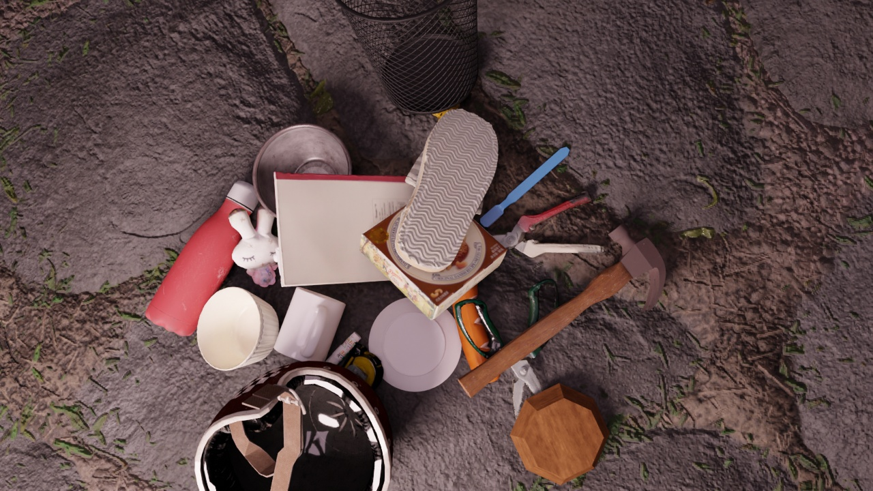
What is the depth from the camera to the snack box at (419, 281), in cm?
85.1
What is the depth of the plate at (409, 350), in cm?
89.4
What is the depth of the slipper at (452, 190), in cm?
85.3
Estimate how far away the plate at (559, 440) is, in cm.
83.6
